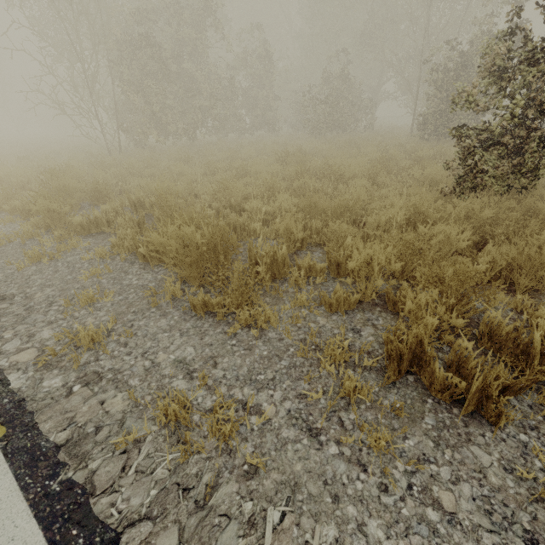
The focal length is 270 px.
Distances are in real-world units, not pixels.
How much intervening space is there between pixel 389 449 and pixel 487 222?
3.86 metres

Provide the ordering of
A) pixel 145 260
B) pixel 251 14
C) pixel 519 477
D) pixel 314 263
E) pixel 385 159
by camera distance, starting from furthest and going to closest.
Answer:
pixel 251 14 → pixel 385 159 → pixel 145 260 → pixel 314 263 → pixel 519 477

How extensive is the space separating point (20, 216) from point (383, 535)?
7.75 metres

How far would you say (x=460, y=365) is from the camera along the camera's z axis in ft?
6.14

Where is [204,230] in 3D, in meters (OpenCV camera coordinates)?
(-0.70, -0.44, 2.84)

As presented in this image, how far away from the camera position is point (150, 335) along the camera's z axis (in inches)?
95.8

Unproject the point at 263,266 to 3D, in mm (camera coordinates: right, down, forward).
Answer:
(-95, -68, 2908)

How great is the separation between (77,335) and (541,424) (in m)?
3.40

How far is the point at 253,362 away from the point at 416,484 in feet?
3.99

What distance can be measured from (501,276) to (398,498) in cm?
291

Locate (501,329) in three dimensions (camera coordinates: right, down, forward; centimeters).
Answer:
(173, 43, 206)

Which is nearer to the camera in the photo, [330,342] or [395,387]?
[395,387]

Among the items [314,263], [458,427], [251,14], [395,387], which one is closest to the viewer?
[458,427]

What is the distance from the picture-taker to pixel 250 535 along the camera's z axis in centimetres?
123

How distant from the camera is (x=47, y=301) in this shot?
9.71 feet

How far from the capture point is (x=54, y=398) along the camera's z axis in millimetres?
1880

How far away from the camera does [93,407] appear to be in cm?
183

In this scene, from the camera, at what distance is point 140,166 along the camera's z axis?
961cm

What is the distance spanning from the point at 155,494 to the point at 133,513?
0.11 m

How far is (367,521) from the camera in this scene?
1278 millimetres

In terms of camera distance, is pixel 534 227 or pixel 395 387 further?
pixel 534 227

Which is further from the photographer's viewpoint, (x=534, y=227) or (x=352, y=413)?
(x=534, y=227)

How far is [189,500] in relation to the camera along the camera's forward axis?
136 cm
